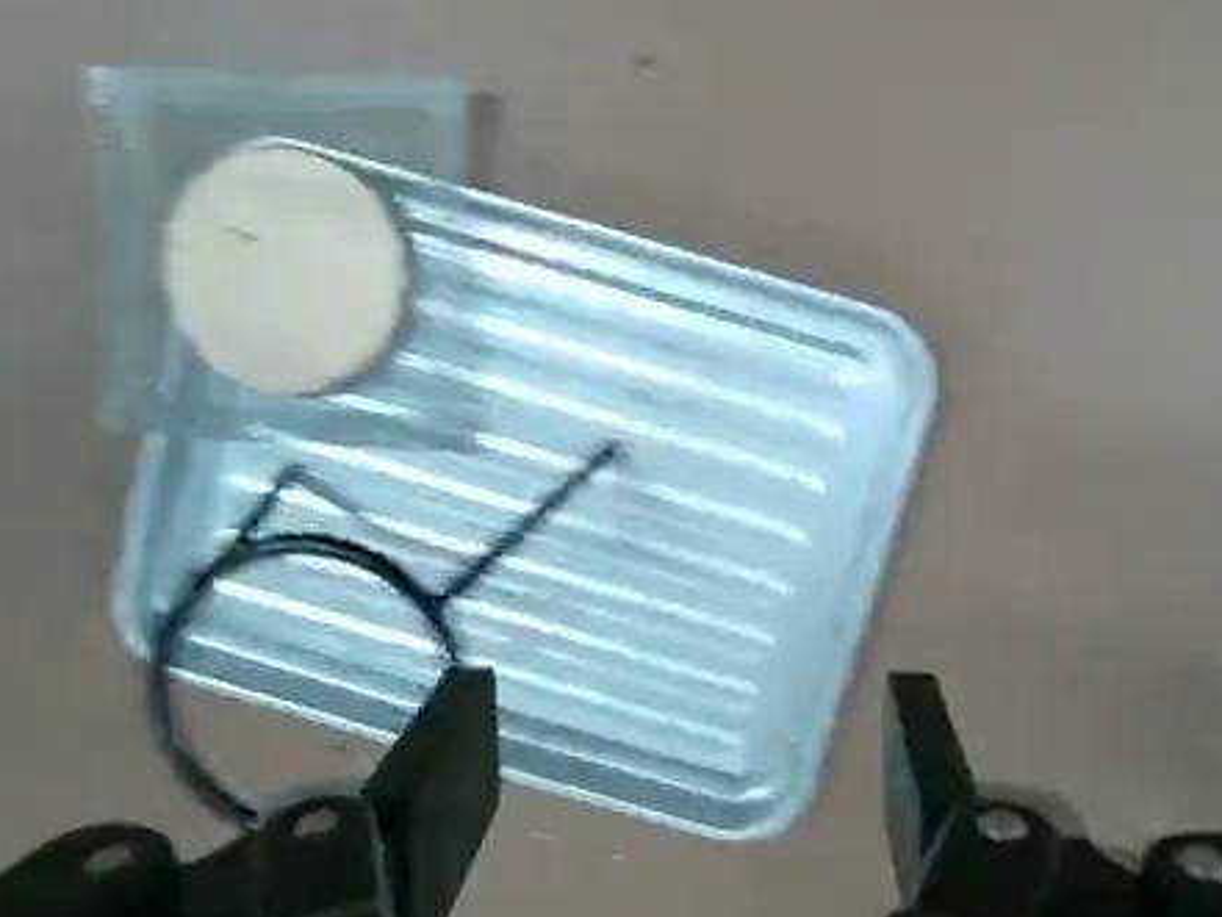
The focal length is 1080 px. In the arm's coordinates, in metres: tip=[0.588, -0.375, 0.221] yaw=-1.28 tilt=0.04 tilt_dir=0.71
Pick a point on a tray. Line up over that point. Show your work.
Tray: pixel (721, 522)
Going straight down, the gripper lands at: (747, 454)
Offset right in the picture ≈ -0.009 m
Offset up in the picture ≈ -0.024 m
Picture right, in the arm's axes = (cos(yaw), sin(yaw)) = (cos(-1.28), sin(-1.28)) = (0.287, -0.958)
Picture up, in the arm's axes = (-sin(yaw), cos(yaw)) = (0.958, 0.287)
Move = offset right × picture right + offset up × picture up = -0.009 × (0.287, -0.958) + (-0.024) × (0.958, 0.287) = (-0.026, 0.002) m
Goal = tip + move = (0.588, -0.375) + (-0.026, 0.002) = (0.562, -0.373) m
Distance to move = √((-0.026)² + 0.002²) = 0.026 m
Lined up before moving (within 0.02 m)? 0.026 ≥ 0.02, so no
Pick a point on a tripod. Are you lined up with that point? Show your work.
Tripod: pixel (306, 544)
Going straight down, the gripper lands at: (747, 454)
Offset right in the picture ≈ -0.159 m
Offset up in the picture ≈ -0.033 m
Picture right, in the arm's axes = (cos(yaw), sin(yaw)) = (cos(-1.28), sin(-1.28)) = (0.287, -0.958)
Picture up, in the arm's axes = (-sin(yaw), cos(yaw)) = (0.958, 0.287)
Move = offset right × picture right + offset up × picture up = -0.159 × (0.287, -0.958) + (-0.033) × (0.958, 0.287) = (-0.077, 0.143) m
Goal = tip + move = (0.588, -0.375) + (-0.077, 0.143) = (0.511, -0.232) m
Distance to move = √((-0.077)² + 0.143²) = 0.162 m
Lined up (within 0.02 m)? 0.162 ≥ 0.02, so no
